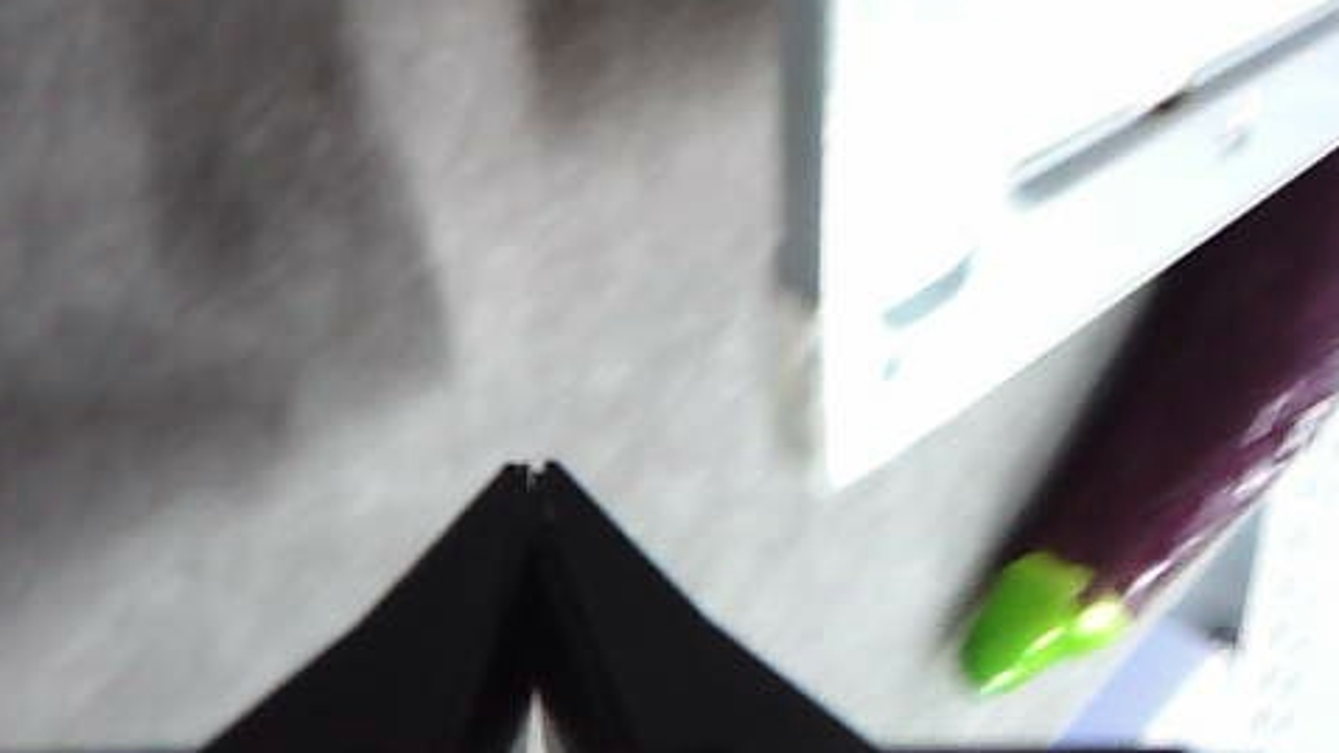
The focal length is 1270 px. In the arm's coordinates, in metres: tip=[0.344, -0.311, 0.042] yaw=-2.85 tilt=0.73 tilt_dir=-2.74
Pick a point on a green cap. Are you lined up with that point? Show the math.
Green cap: at (1035, 622)
Spot straight below the gripper: (372, 459)
Error right in the image ≈ 0.151 m
Error up in the image ≈ -0.083 m
Image right, in the arm's axes = (cos(yaw), sin(yaw)) = (cos(-2.85), sin(-2.85)) = (-0.958, -0.287)
Image up, in the arm's axes = (-sin(yaw), cos(yaw)) = (0.287, -0.958)
Move = error right * image right + error up * image up = 0.151 * (-0.958, -0.287) + (-0.083) * (0.287, -0.958) = (-0.168, 0.036) m
New position = tip + move = (0.344, -0.311) + (-0.168, 0.036) = (0.176, -0.275) m
Distance to move = sqrt((-0.168)^2 + 0.036^2) = 0.172 m
Lined up (within 0.02 m)? 0.172 >= 0.02, so no
